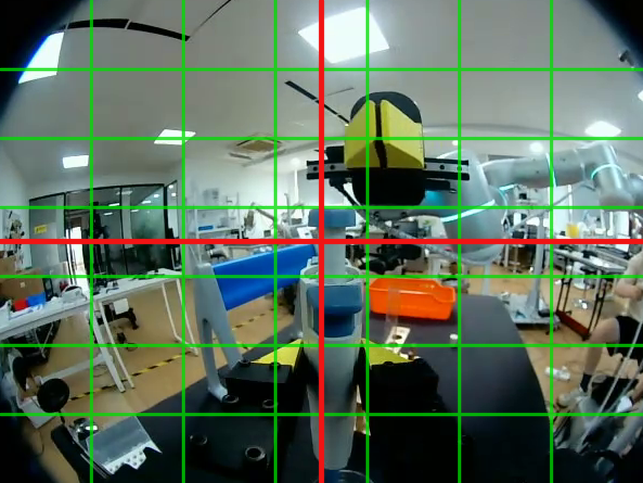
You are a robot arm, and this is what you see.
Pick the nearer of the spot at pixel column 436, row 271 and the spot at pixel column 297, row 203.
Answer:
the spot at pixel column 436, row 271
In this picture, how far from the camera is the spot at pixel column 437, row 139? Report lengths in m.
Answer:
3.68 m
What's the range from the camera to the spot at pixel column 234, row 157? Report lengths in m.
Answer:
4.78 m
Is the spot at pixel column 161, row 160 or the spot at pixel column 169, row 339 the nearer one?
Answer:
the spot at pixel column 169, row 339
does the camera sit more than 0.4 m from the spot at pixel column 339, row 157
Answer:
nope
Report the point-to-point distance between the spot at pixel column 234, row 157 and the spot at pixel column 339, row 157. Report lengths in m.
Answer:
5.36 m
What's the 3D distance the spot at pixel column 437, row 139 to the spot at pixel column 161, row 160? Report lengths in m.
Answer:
5.62 m
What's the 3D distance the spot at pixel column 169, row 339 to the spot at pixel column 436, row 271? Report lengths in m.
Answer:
2.72 m
